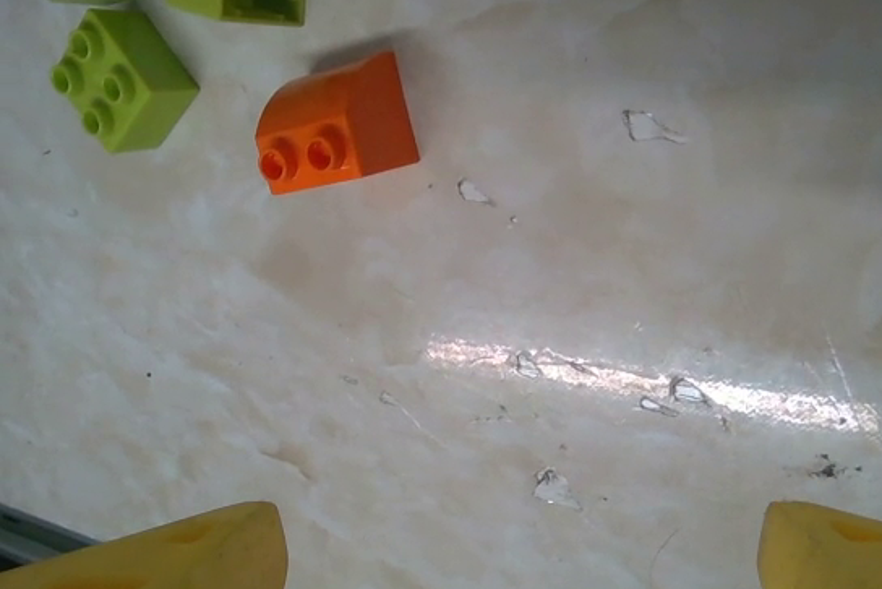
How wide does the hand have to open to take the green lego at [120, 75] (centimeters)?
3.5 centimeters.

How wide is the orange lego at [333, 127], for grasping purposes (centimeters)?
4.1 centimeters.

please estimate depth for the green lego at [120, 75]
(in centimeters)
19.3 centimeters.

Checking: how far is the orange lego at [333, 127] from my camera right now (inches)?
6.3 inches.

